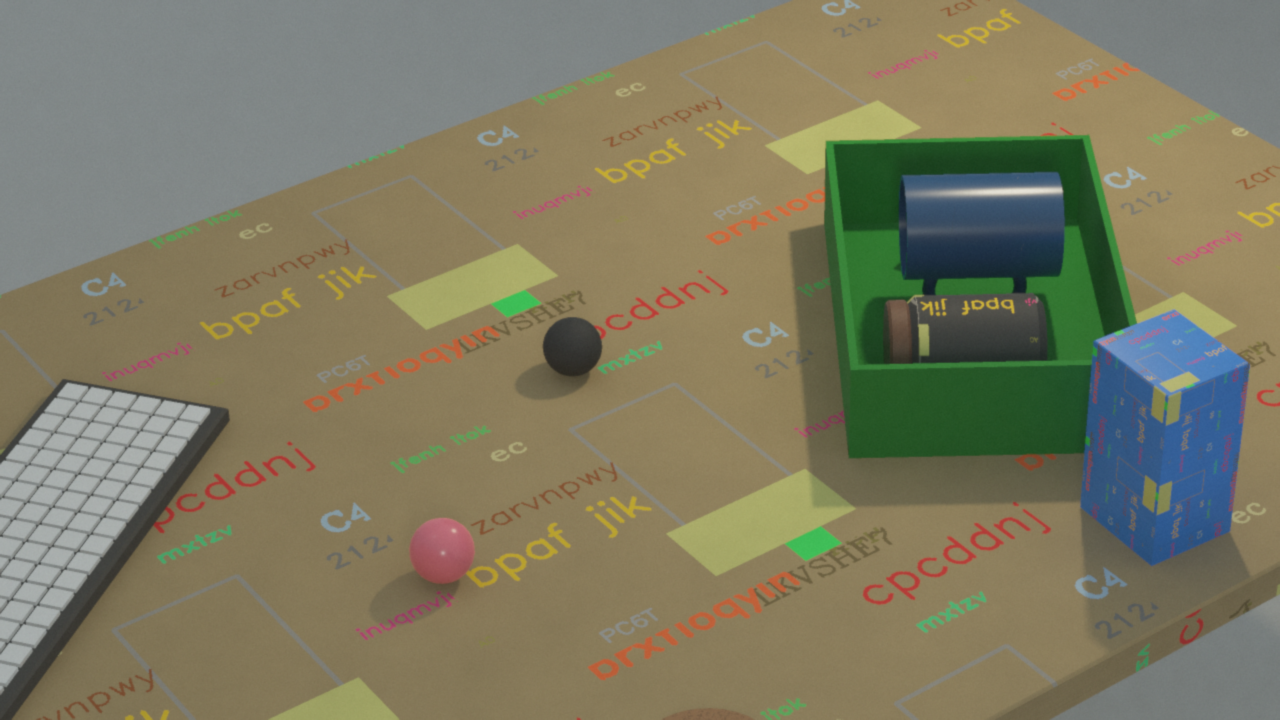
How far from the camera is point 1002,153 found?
2213mm

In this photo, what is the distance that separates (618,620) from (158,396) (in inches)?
15.89

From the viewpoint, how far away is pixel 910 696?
1.810 m

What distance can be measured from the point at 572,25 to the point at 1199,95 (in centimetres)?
83.0

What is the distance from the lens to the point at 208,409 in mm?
2046

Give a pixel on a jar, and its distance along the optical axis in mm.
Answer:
(965, 329), 2015 mm

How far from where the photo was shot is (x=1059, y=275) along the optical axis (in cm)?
210.2

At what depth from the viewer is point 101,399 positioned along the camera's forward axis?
2.059m

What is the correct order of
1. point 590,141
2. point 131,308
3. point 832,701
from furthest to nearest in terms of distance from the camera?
point 590,141, point 131,308, point 832,701

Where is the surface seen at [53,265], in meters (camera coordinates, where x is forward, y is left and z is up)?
(3.442, 0.692, 0.112)

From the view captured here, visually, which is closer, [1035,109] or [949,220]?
[949,220]

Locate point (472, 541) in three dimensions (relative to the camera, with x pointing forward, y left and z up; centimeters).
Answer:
(190.0, 10.9, -11.8)

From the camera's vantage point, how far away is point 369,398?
2.081 metres

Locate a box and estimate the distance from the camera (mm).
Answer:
(1163, 436), 1847 mm

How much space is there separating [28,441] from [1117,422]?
0.744 meters

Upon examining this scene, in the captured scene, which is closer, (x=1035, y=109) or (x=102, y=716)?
(x=102, y=716)

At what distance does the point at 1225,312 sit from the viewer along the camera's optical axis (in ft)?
7.037

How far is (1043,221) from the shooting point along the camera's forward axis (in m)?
2.072

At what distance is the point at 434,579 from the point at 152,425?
0.267 metres
